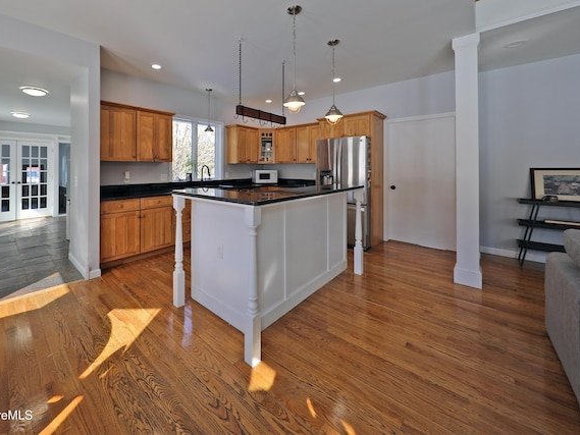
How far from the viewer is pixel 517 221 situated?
13.3 feet

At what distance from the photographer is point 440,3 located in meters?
2.62

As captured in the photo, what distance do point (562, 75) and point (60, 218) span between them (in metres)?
10.4

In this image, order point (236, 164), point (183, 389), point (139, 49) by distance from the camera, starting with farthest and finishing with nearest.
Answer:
point (236, 164), point (139, 49), point (183, 389)

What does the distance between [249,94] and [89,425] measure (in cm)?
527

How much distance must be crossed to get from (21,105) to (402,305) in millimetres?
7299

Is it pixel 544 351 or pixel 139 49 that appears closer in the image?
pixel 544 351

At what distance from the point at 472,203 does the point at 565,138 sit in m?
1.86

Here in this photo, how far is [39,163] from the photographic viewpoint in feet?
23.9

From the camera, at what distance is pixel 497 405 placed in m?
1.58

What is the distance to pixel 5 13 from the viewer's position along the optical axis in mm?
2607

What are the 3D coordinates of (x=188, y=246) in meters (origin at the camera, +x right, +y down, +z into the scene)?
(-1.77, 0.49, 4.80)

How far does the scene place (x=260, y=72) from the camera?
4268mm

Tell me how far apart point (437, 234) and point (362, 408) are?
3.88 meters

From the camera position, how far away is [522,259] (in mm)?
3929

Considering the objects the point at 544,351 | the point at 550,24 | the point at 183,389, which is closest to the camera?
the point at 183,389

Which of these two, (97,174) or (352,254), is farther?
(352,254)

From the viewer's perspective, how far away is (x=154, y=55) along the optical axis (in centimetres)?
360

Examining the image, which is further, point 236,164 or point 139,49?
point 236,164

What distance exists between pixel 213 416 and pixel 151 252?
10.7 feet

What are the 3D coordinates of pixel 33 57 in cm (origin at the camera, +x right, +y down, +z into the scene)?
(-272, -169, 289)

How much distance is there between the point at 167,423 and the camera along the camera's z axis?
1413 millimetres

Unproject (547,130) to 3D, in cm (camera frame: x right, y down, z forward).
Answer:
(338, -114, 382)
